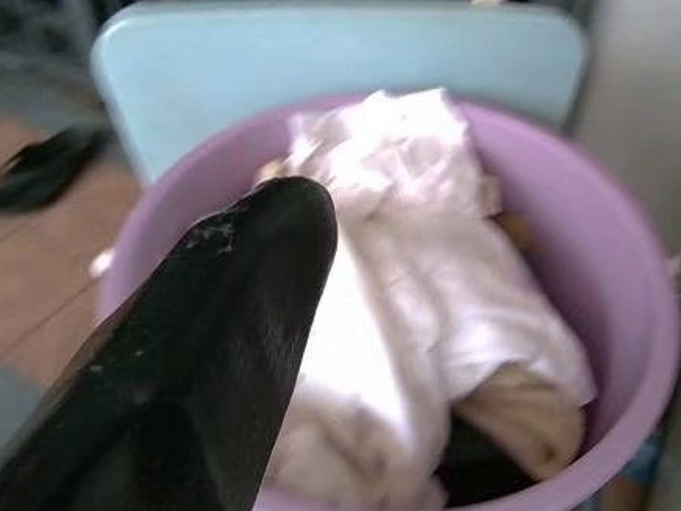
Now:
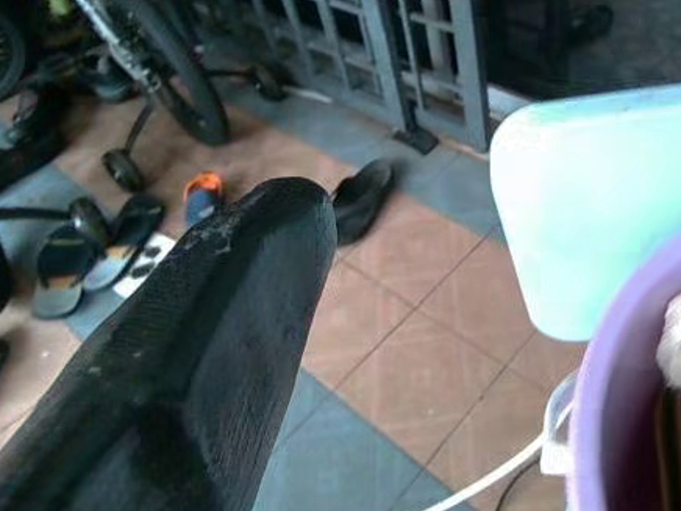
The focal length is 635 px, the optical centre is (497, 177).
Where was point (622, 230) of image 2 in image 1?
[227, 119]
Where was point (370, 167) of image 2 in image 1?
[64, 135]
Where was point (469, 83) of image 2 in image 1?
hidden
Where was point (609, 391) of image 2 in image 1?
[173, 220]
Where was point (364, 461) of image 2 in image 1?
hidden
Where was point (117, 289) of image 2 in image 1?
out of view
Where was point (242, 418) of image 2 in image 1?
on the gripper
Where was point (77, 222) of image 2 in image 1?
out of view
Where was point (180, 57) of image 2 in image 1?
out of view
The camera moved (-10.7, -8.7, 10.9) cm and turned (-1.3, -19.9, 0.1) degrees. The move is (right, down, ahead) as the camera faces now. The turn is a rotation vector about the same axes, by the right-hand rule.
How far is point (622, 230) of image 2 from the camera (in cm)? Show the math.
Same point in image 1: (227, 119)
Lens distortion: small
Corrected for the turn = (227, 119) rotated by (1.3, 19.9, -0.1) degrees = (462, 110)
Parallax in x = 462 - 622 = -160 px
Pixels from centre = 462 - 497 = -35 px
Depth = (focal length * move right - pixels from centre * move ahead) / parallax = (635 * (-10.7) - (-35) * 10.9) / (-160) = (-6794.5 - (-381.5)) / (-160) = -6413 / (-160) = 40.1 cm
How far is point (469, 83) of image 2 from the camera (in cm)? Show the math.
Same point in image 1: hidden, so can't triangulate
Depth ≈ 114.2 cm
